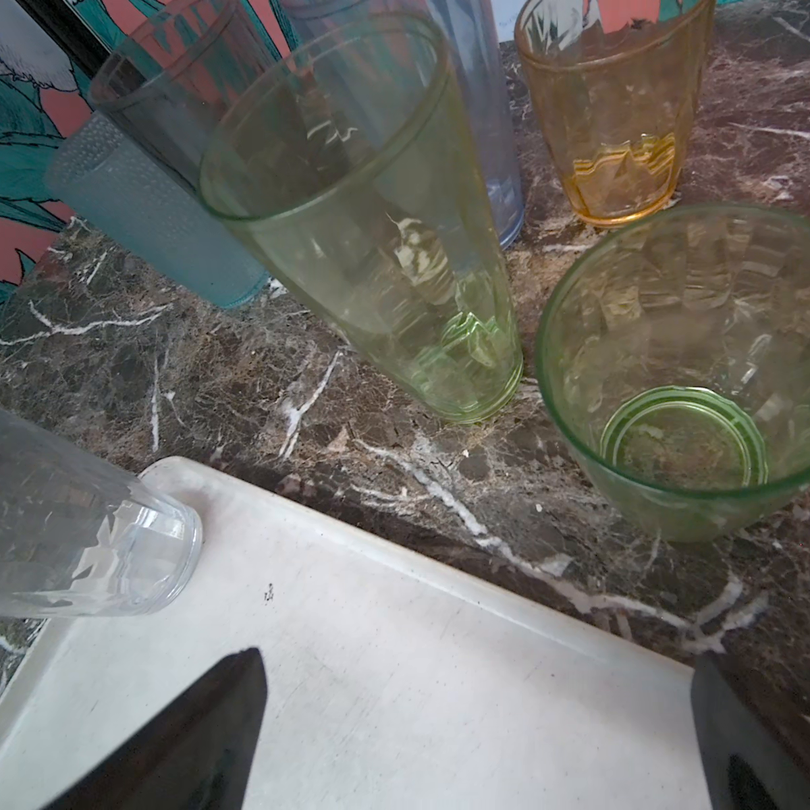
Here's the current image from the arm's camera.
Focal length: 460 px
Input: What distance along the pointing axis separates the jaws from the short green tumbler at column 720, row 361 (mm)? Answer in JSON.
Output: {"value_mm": 106}
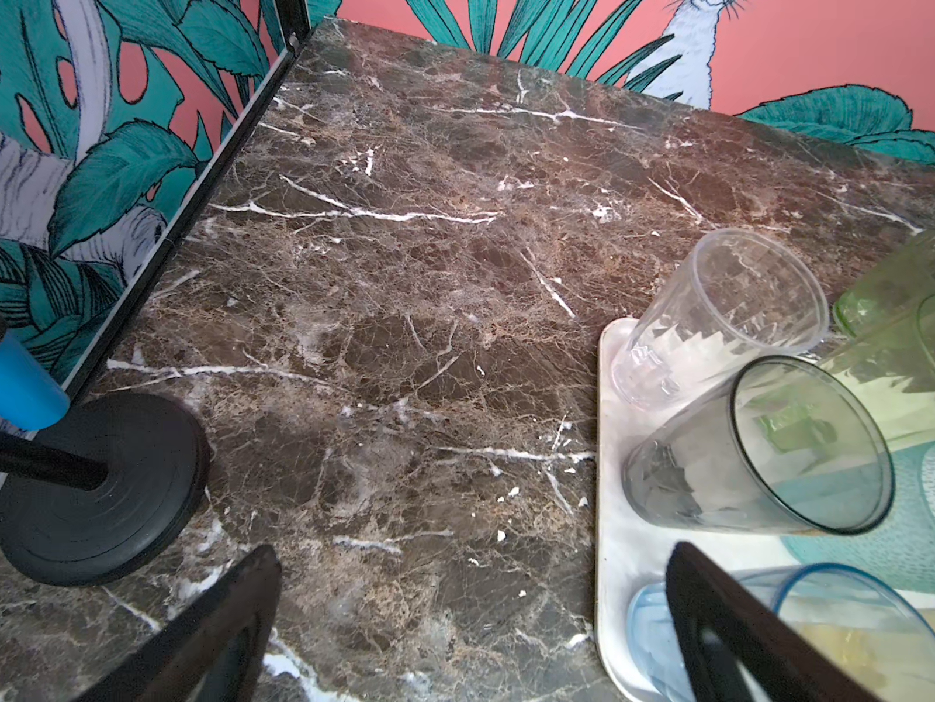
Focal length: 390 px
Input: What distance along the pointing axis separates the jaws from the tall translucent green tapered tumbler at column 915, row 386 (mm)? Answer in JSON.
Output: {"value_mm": 139}
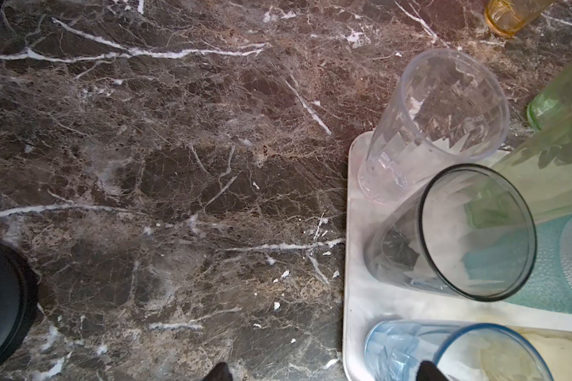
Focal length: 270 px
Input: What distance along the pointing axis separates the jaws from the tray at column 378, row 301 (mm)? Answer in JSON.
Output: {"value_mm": 162}
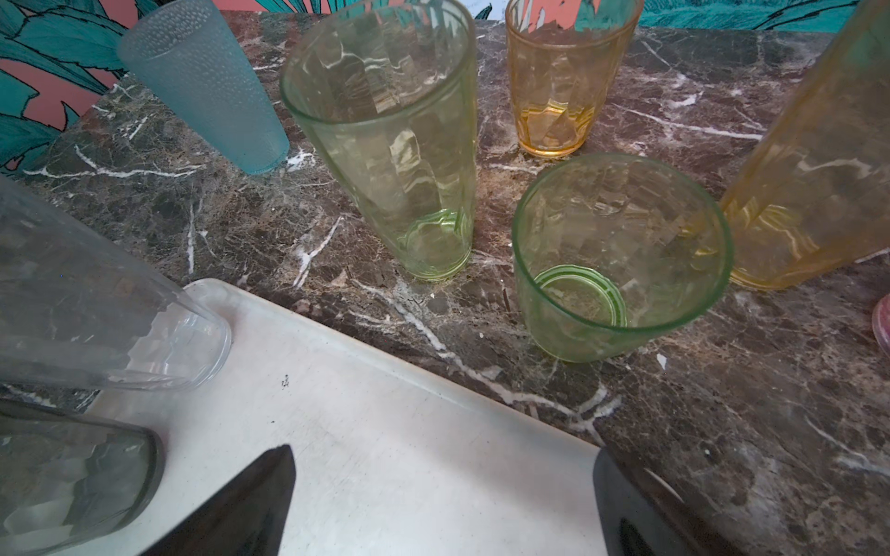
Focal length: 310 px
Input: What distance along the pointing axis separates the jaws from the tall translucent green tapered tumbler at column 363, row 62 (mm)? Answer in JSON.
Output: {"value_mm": 128}
